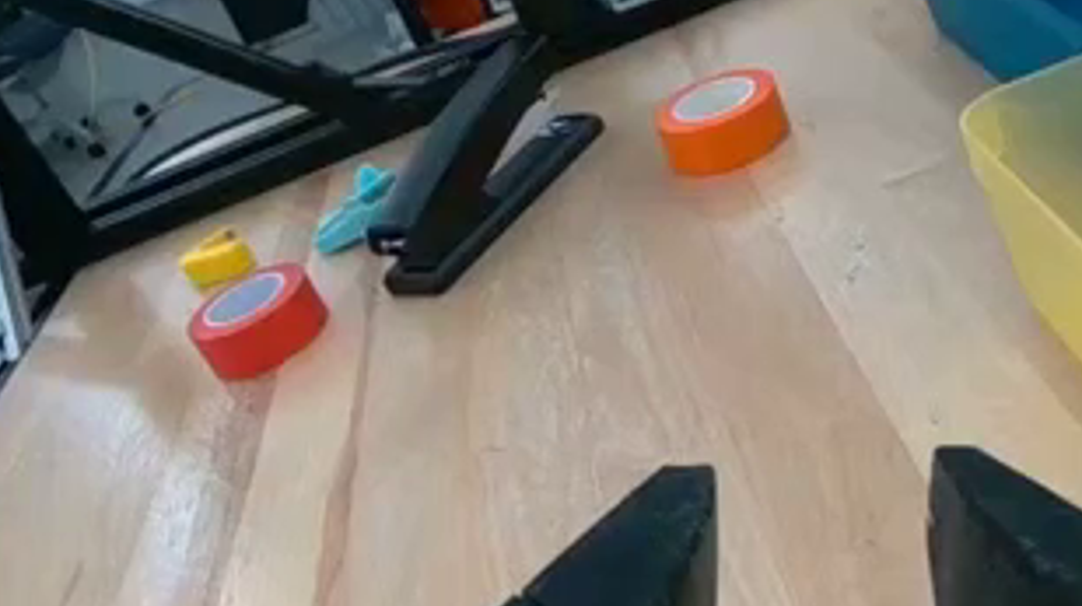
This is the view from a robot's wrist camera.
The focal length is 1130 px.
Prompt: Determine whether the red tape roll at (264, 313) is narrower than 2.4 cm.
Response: no

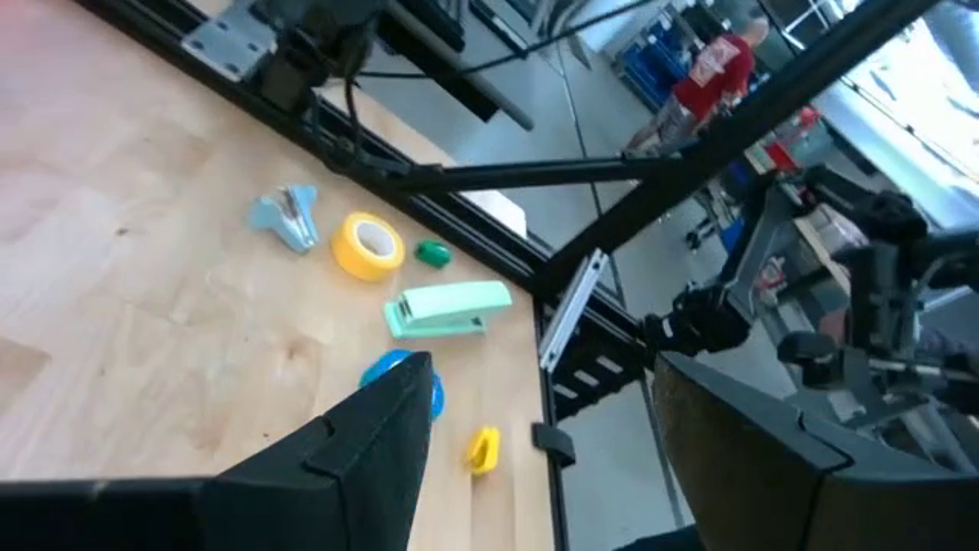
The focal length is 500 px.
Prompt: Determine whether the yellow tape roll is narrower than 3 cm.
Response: no

